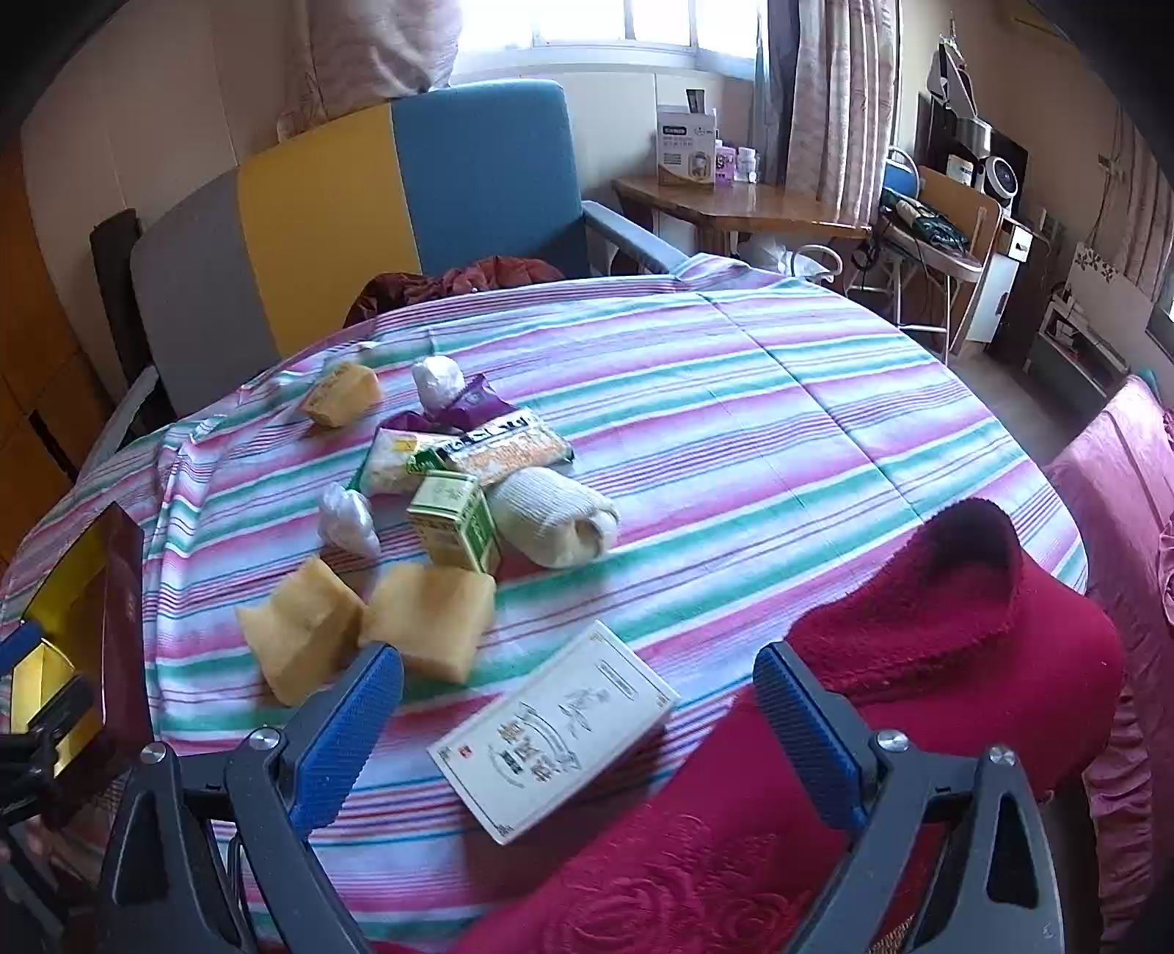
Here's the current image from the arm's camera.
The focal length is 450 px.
Q1. Please compare the rolled white cloth near (555, 517) and the white printed box near (557, 734) and say which is nearer to the camera.
A1. The white printed box

Q2. What's the distance to the wooden desk near (734, 197) from the camera position?
A2. ~86.2 cm

Q3. How about the green carton near (451, 521), does it exceed 2 cm across? Yes or no?
A3. Yes

Q4. the striped tablecloth near (734, 439) or the snack packet near (478, 448) nearer to camera
A4. The snack packet

